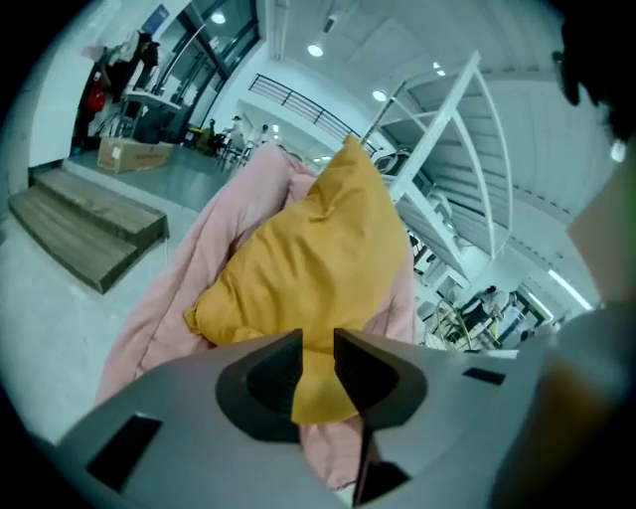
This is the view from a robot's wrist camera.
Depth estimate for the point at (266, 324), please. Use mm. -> Approx. 215mm.
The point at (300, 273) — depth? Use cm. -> Approx. 23.4cm.
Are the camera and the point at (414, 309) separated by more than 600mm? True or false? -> False.
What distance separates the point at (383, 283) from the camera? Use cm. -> Approx. 33.9cm.
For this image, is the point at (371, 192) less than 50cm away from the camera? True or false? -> True.
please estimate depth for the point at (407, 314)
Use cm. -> Approx. 39.5cm.
